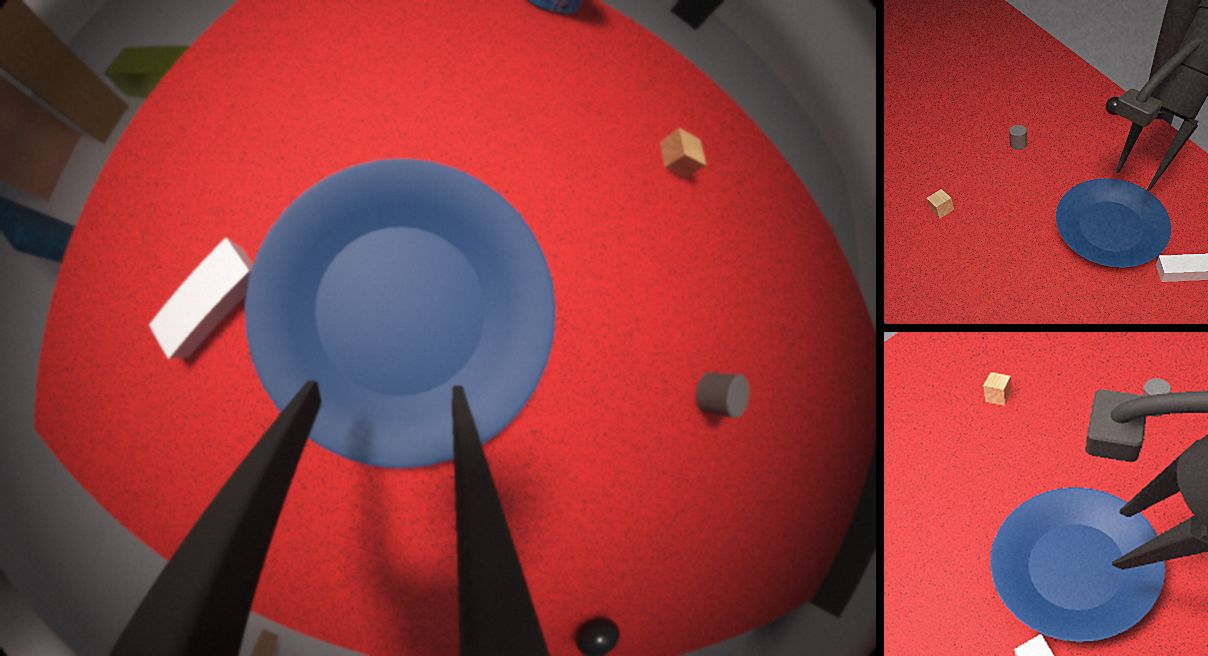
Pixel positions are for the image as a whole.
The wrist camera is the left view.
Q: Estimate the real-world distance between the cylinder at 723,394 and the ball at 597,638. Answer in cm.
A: 23.5 cm
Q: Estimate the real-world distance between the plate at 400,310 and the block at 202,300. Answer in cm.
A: 12.7 cm
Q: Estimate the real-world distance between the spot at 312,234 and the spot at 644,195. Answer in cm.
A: 26.3 cm
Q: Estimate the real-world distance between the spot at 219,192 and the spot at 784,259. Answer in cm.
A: 60.1 cm
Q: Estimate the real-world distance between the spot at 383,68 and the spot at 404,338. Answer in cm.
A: 22.0 cm
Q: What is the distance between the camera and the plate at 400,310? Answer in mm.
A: 205 mm
